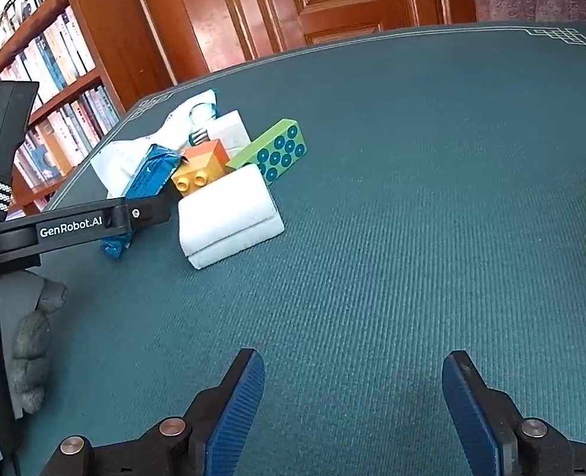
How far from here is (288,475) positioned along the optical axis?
0.119 m

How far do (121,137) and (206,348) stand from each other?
1.468 ft

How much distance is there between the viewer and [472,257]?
0.520 ft

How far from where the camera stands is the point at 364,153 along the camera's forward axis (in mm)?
250

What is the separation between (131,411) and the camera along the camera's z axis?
164 mm

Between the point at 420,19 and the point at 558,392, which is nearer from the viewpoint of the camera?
the point at 558,392

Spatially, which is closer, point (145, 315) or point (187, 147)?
point (145, 315)

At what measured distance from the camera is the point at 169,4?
2.638 ft

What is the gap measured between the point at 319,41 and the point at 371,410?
88.7cm

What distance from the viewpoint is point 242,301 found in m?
0.190

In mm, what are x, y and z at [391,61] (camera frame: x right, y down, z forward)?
(103, -200, 362)

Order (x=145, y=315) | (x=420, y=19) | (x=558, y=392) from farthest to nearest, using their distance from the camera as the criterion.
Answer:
(x=420, y=19), (x=145, y=315), (x=558, y=392)

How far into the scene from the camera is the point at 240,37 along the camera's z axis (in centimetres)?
84.1

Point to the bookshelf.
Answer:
[55,57]

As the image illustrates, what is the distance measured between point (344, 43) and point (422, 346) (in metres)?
0.454

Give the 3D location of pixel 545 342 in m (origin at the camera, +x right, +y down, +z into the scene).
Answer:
(0.100, 0.042, 0.116)

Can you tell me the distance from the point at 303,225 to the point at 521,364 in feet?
0.466

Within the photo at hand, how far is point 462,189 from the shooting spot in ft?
0.632
